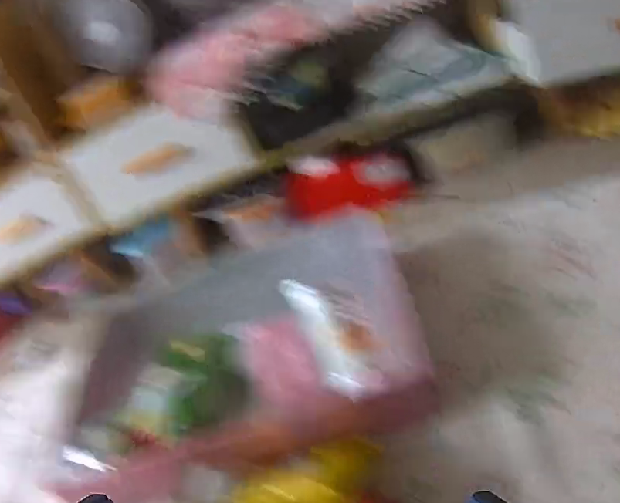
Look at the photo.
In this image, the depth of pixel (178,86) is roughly 108.5 cm.
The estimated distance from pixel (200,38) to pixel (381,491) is 106.5 cm.
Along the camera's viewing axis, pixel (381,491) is 29.2 cm out.
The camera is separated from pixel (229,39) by 108.4 cm.
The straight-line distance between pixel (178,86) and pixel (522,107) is 70.5 cm.
